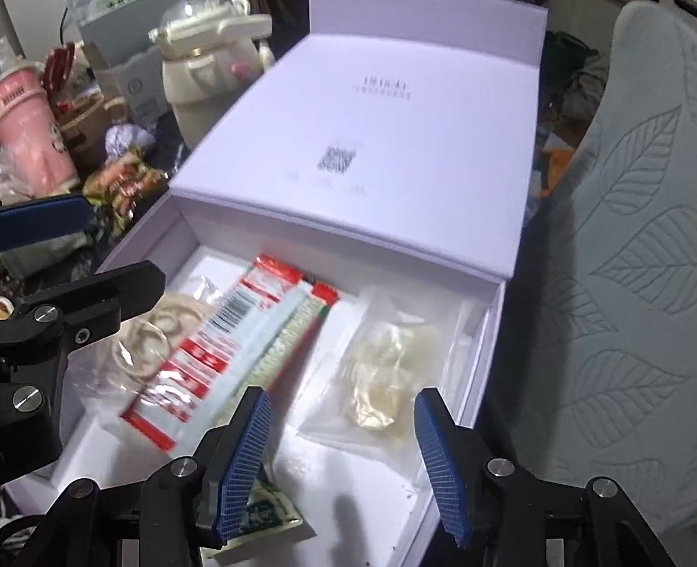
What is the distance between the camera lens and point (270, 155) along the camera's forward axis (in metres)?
0.222

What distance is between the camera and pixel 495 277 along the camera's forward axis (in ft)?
0.542

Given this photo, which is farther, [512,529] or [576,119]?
[576,119]

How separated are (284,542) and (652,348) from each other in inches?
13.26

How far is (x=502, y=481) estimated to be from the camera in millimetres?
69

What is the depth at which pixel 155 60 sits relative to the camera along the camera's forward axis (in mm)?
381

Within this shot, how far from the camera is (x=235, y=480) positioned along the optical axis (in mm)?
76

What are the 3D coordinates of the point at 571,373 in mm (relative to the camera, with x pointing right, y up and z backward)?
(237, -92, -329)

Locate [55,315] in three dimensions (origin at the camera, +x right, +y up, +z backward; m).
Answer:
(-0.075, -0.007, -0.072)

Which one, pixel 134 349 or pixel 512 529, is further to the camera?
pixel 134 349

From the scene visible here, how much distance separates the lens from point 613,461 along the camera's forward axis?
267 millimetres

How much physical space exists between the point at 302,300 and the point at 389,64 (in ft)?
0.661

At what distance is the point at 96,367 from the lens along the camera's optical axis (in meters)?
0.188

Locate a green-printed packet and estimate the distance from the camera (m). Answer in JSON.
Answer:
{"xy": [266, 512], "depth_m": 0.146}

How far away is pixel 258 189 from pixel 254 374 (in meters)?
0.108

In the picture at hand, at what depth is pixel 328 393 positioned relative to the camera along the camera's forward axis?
0.194 metres

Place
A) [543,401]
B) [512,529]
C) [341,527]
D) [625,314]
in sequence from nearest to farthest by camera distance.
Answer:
[512,529]
[341,527]
[625,314]
[543,401]

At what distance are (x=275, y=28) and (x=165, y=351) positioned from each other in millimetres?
849
